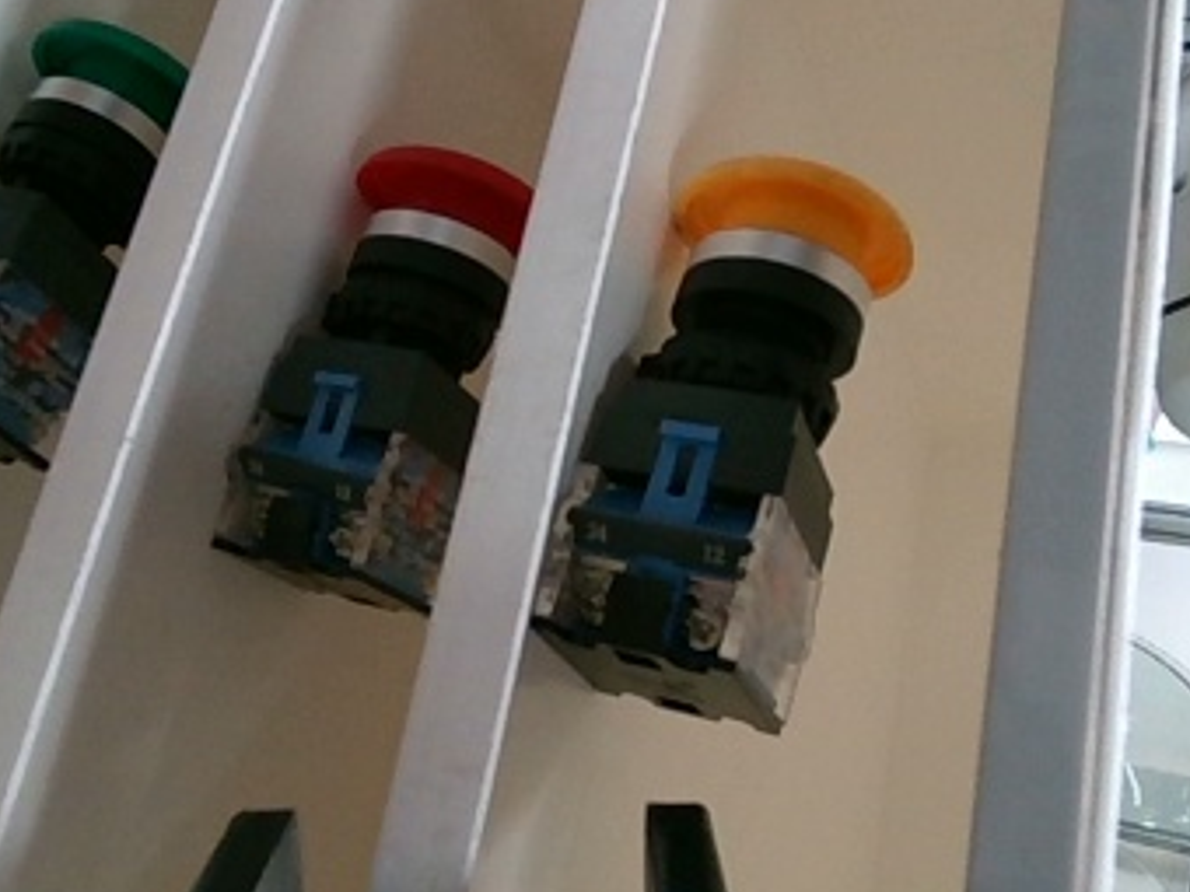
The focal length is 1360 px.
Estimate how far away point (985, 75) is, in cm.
23.6
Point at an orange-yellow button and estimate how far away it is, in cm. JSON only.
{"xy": [796, 197], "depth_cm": 19.1}
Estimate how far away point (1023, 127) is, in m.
0.24
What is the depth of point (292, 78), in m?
0.22
